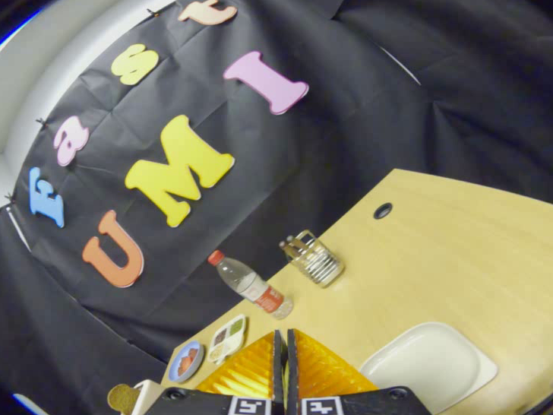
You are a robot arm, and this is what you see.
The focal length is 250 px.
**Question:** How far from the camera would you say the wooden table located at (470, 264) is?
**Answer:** 25.7 centimeters

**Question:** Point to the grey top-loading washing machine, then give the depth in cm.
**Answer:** no grey top-loading washing machine visible

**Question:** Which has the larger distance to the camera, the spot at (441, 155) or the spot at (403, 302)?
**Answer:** the spot at (441, 155)

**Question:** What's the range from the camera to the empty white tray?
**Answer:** 16.9 centimeters

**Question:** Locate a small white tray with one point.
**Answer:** (227, 338)

